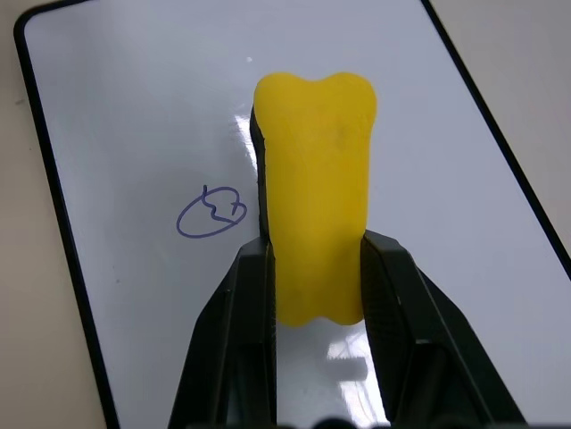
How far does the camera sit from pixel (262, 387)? Around 6.4 centimetres.
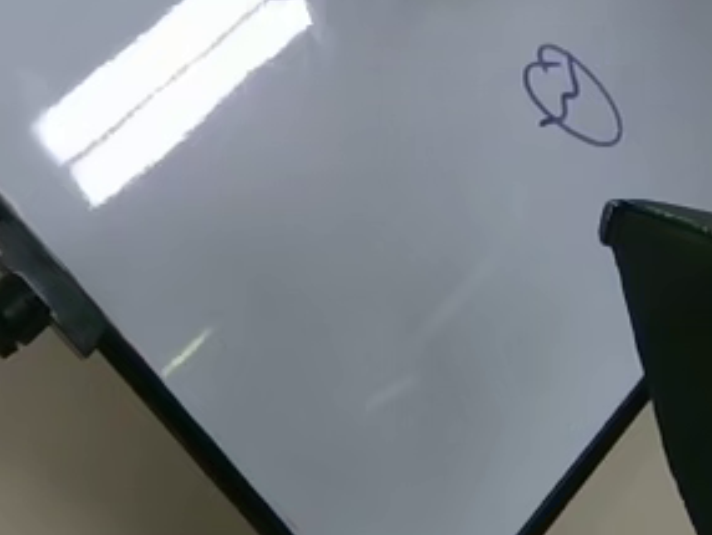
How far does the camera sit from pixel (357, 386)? Around 21.5 centimetres.
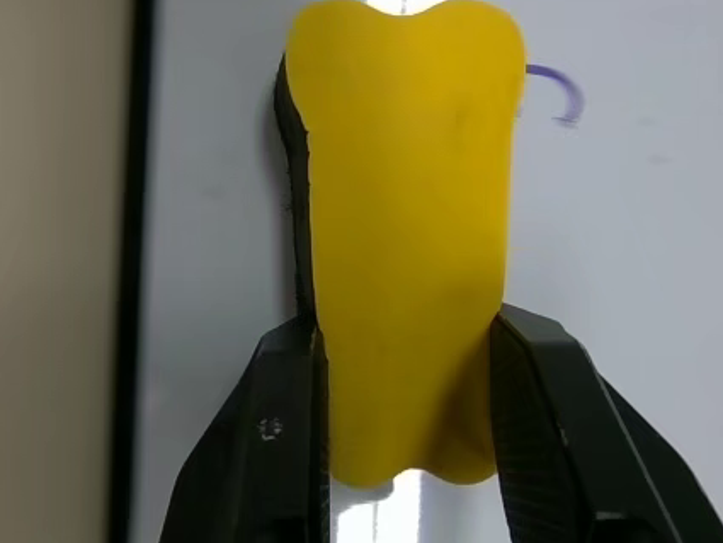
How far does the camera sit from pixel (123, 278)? Around 10.4 centimetres.
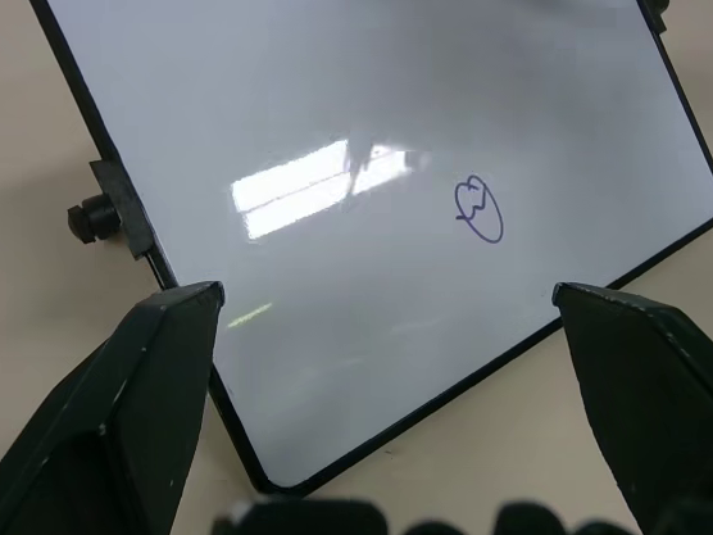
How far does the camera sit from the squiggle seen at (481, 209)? Around 21.1 centimetres.
